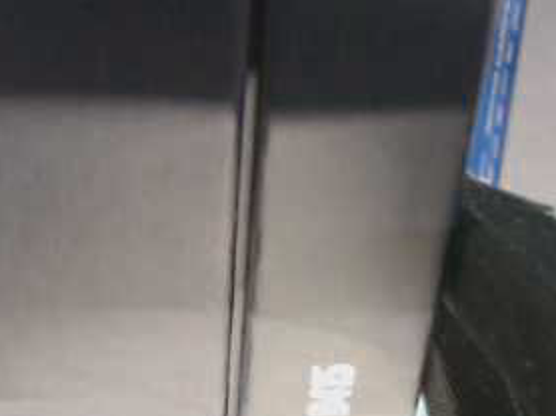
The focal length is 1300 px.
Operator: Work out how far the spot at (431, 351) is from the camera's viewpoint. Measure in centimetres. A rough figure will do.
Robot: about 13 cm
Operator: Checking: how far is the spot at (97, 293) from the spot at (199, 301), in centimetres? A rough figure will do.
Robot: about 1 cm
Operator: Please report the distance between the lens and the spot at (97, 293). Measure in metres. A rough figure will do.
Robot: about 0.13 m
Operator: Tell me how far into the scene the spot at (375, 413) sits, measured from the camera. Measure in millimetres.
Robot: about 140 mm
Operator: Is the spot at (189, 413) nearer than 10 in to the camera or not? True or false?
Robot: true
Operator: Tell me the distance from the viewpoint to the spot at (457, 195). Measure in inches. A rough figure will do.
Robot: about 5 in
